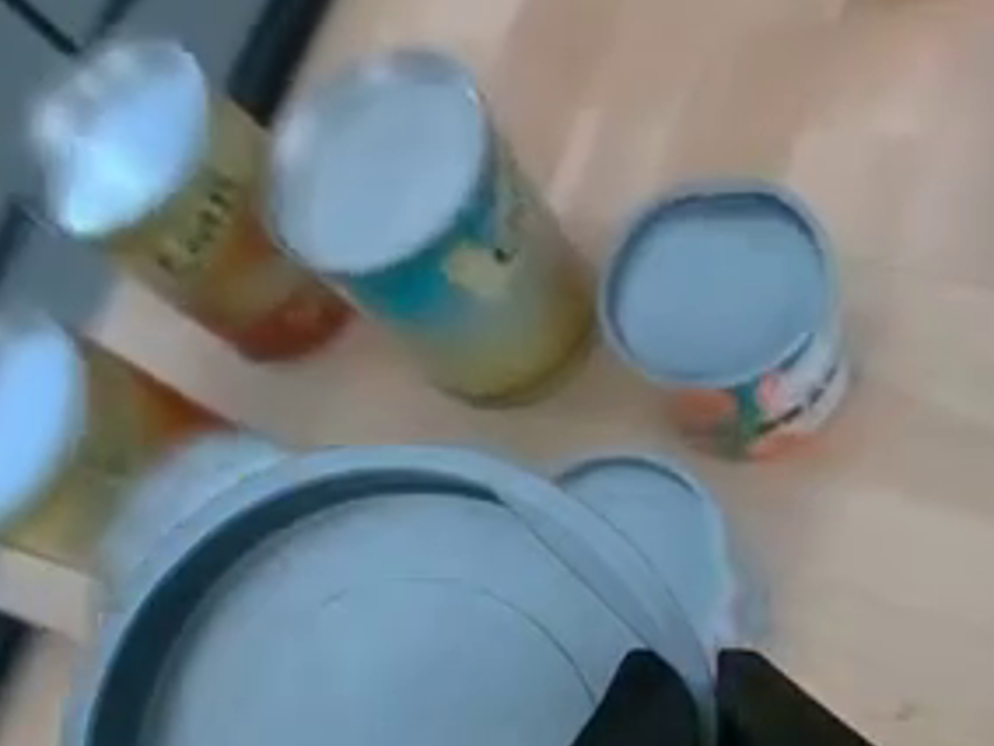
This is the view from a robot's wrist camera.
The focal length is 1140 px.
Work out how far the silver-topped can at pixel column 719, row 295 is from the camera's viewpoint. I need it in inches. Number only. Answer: 12.3
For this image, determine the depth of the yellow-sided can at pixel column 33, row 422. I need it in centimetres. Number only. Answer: 31.3
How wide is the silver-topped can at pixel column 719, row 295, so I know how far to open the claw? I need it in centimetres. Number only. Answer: 8.0
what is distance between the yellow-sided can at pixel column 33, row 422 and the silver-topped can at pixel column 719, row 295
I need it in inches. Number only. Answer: 7.6
